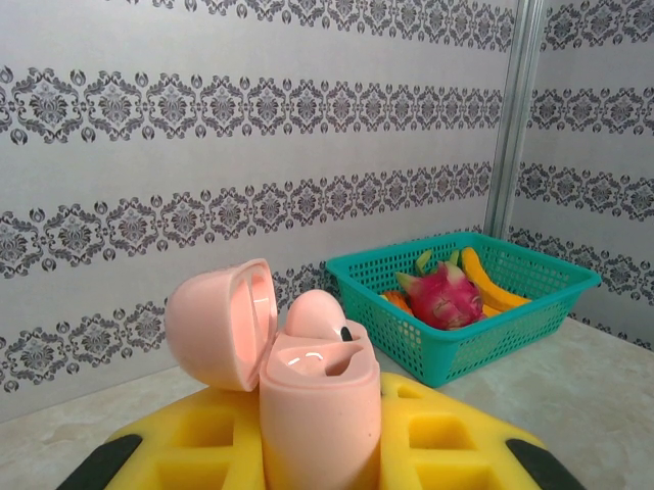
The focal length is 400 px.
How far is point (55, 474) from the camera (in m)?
0.388
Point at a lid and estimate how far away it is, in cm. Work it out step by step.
Position in the image: (221, 313)
Edge pixels: (221, 270), (221, 388)
Span in pixels = 388 - 270 = 118 px
Actual span ≈ 2.0 cm
Distance from the camera = focal length * actual span / span in pixels = 400 * 2.0 / 118 = 6.8 cm
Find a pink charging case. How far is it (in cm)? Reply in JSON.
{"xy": [332, 364], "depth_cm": 7.3}
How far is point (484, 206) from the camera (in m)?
0.842
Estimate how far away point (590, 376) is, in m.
0.538
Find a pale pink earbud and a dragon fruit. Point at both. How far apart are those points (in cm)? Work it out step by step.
Pale pink earbud: at (317, 316), depth ≈ 8.2 cm
Dragon fruit: at (444, 298), depth ≈ 56.6 cm
Gap across the image ≈ 18.4 cm
Depth gap = 56.6 - 8.2 = 48.4 cm
Straight-line distance = sqrt(gap across the image^2 + depth gap^2) = sqrt(18.4^2 + 48.4^2) = 51.8 cm
